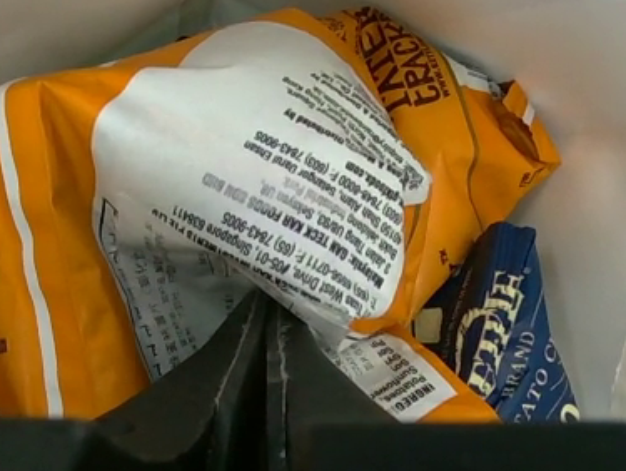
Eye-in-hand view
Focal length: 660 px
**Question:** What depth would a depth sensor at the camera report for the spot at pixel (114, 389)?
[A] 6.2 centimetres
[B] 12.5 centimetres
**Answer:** [B] 12.5 centimetres

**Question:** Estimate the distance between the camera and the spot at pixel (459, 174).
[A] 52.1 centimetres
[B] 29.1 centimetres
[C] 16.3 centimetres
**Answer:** [C] 16.3 centimetres

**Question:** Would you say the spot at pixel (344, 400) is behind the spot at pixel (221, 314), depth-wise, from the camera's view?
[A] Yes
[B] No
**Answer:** [B] No

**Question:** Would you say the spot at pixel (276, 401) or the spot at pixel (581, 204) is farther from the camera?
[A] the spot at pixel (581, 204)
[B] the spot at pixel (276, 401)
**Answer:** [A] the spot at pixel (581, 204)

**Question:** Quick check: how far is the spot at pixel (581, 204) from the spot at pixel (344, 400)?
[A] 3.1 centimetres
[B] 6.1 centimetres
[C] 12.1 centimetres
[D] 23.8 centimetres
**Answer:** [C] 12.1 centimetres

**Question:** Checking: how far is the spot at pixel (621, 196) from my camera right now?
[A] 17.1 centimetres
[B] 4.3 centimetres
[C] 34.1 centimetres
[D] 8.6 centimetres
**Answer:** [A] 17.1 centimetres

